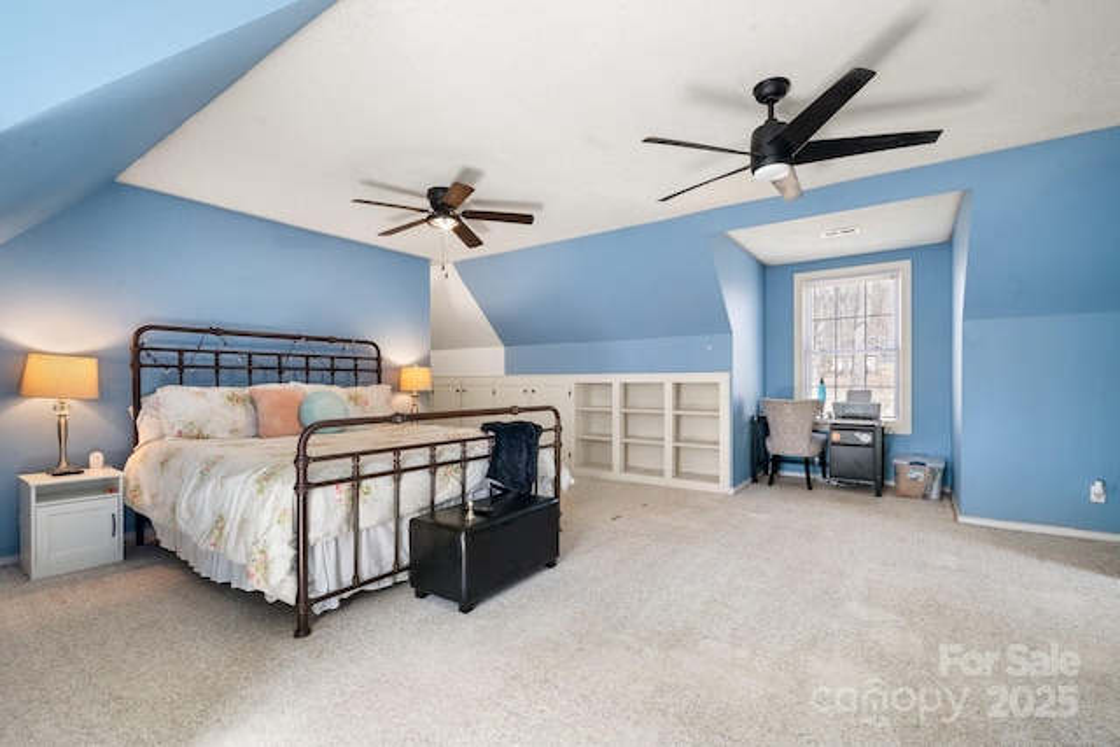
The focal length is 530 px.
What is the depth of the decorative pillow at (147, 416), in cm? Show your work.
Edges: (145, 396), (150, 441)
Actual size ≈ 31.2 cm
Size in pixels = √((150 - 145)² + (441 - 396)²) = 45 px
Distance from the camera = focal length · actual size / size in pixels = 530 · 31.2 / 45 = 367.5 cm
